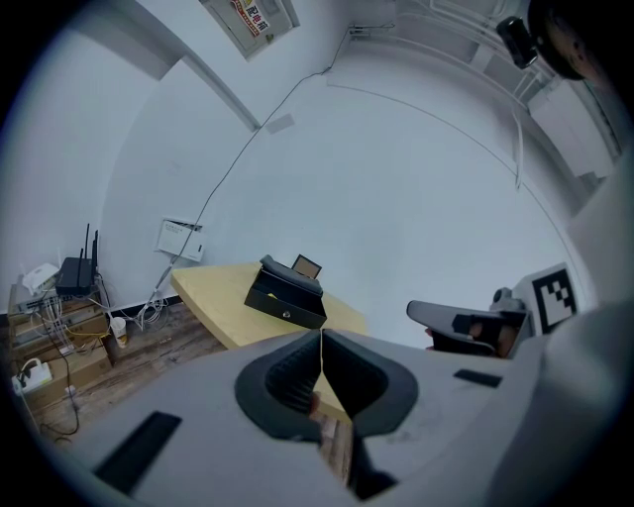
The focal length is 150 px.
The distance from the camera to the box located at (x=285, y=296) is 508 mm.
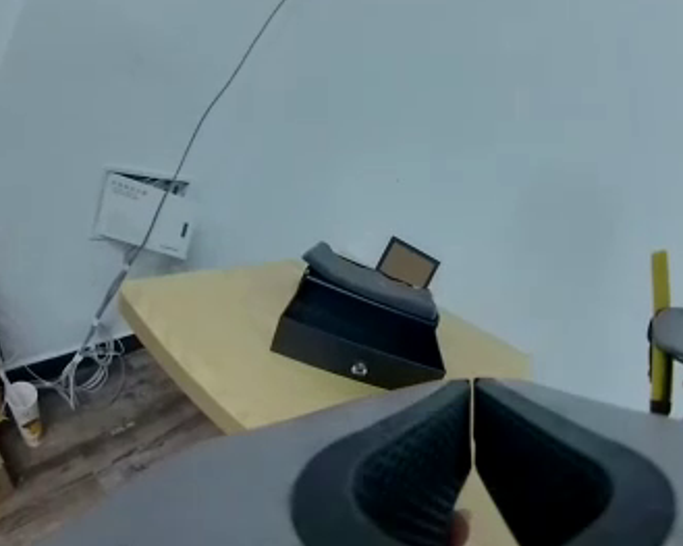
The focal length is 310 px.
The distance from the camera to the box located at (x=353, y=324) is 545 mm.
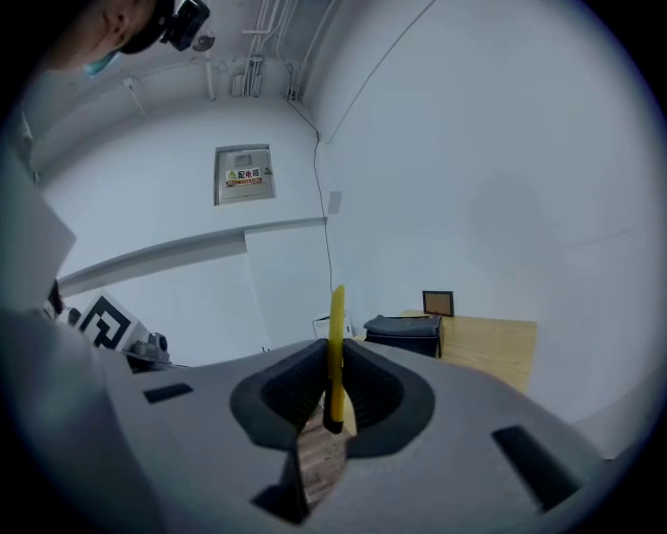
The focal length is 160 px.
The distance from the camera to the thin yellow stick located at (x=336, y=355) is 101 mm.
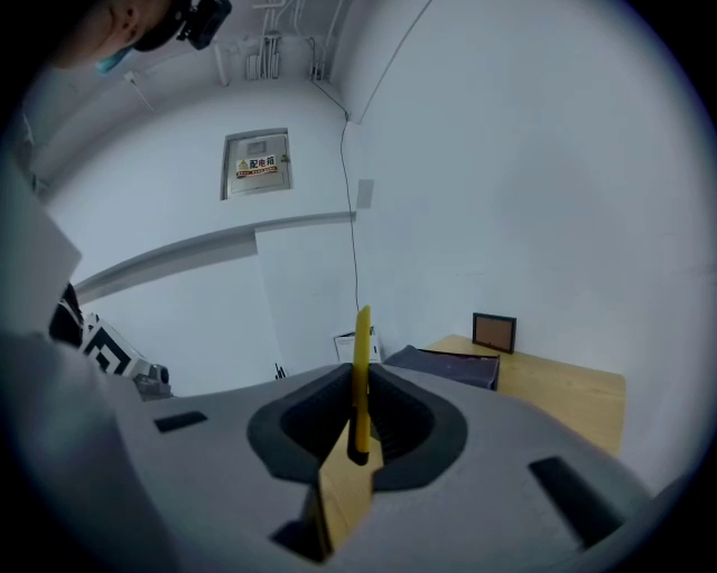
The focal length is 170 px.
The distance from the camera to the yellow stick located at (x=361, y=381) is 101 mm.
